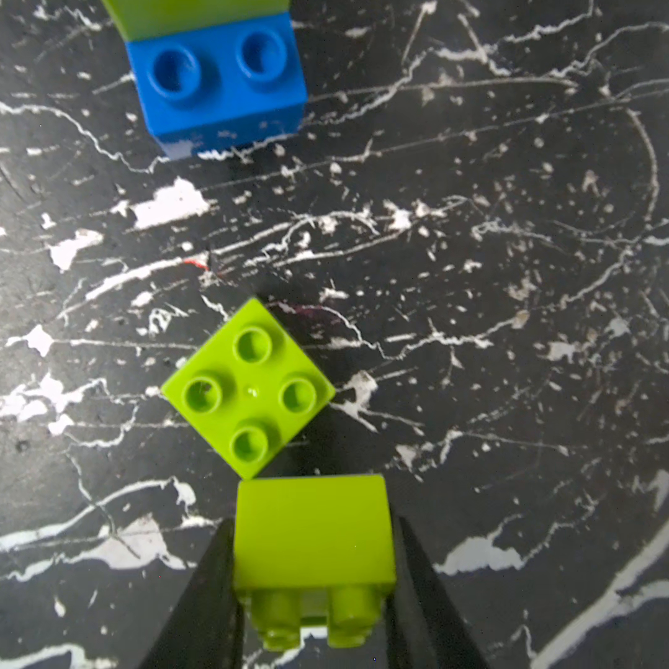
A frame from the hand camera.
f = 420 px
Distance, please: fingertips to the blue brick @ <221, 86>. -> Approximately 9.2 centimetres
In the image from the wrist camera, what shift lines the gripper up on the held lime brick @ <311, 508>? -> 0.2 centimetres left and 1.7 centimetres up
In the eye-in-hand camera, how far vertically is the loose lime brick @ <248, 390> from the gripper's approach line? -> 2.3 centimetres up
Estimate how much forward motion is left before the fingertips come level with the loose lime brick @ <248, 390>. -> Approximately 2.1 centimetres
Do we move right or left to line up with the loose lime brick @ <248, 390>? -> Left
